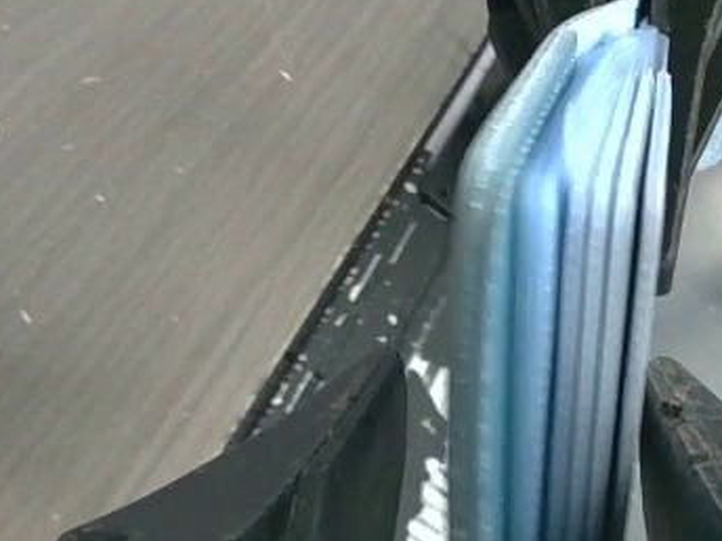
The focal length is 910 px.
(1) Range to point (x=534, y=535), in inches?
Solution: approx. 4.0 in
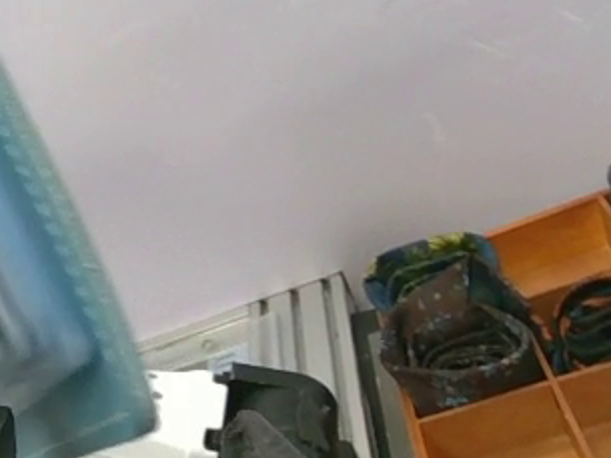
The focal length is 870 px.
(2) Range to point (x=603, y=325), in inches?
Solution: approx. 21.4 in
